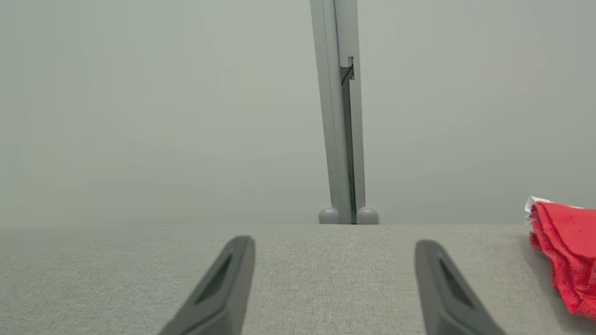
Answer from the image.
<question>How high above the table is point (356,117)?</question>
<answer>3.8 cm.</answer>
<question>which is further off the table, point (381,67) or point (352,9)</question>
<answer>Point (352,9).</answer>
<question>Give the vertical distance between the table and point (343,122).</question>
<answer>2.8 cm.</answer>
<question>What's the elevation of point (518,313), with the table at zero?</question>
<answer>0.0 cm.</answer>
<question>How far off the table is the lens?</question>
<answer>20.7 cm.</answer>
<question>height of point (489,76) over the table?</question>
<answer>9.3 cm.</answer>
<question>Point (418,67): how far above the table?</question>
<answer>11.0 cm.</answer>
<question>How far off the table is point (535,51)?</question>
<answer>12.5 cm.</answer>
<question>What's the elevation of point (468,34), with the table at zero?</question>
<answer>15.1 cm.</answer>
